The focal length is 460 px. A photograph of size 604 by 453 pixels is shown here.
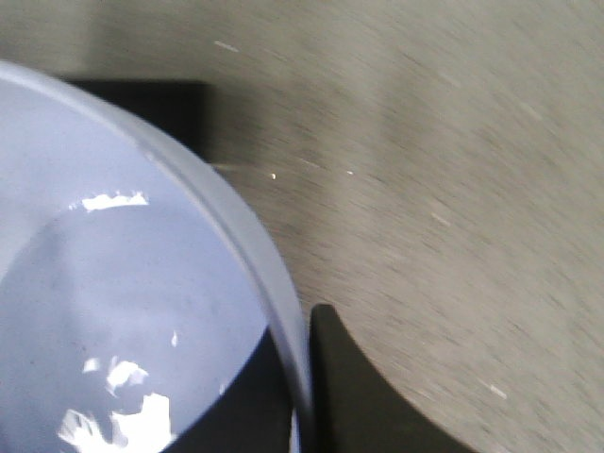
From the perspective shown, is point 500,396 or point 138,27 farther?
point 138,27

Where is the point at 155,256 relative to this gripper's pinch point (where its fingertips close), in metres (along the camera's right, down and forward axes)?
(-0.047, -0.020, 0.024)

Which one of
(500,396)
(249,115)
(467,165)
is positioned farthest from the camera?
(249,115)

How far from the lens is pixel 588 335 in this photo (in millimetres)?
259

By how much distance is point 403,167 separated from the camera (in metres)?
0.29

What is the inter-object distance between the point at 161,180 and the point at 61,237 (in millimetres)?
43

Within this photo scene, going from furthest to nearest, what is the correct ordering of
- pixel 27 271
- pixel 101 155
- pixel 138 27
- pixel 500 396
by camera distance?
1. pixel 138 27
2. pixel 500 396
3. pixel 27 271
4. pixel 101 155

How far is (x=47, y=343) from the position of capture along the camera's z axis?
0.487ft

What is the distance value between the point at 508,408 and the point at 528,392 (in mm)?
15

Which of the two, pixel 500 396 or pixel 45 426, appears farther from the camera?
pixel 500 396

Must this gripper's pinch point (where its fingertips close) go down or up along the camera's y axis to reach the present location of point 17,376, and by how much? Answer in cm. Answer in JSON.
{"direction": "down", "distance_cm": 1.9}

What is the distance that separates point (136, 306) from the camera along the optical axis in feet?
0.47

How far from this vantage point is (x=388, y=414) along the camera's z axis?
0.227 ft

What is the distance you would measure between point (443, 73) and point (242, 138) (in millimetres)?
139

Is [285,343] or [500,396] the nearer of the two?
[285,343]

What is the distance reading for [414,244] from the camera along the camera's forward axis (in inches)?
10.97

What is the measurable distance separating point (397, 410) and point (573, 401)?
0.24 m

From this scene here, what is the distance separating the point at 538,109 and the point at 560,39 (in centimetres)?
4.6

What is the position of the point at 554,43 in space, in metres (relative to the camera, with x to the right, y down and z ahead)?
(0.152, -0.106, 0.286)

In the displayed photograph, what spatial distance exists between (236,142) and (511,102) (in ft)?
0.59

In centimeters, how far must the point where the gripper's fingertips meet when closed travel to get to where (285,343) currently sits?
2.5

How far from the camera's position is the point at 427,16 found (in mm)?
304

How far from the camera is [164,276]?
0.465 ft

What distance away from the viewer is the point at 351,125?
0.994 ft

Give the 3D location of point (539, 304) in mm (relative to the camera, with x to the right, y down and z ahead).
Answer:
(133, 50, 265)

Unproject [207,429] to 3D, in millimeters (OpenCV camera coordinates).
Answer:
(-14, 30, 66)

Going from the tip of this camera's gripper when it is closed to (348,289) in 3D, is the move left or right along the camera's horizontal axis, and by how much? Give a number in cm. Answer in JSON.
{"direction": "right", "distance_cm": 2.5}
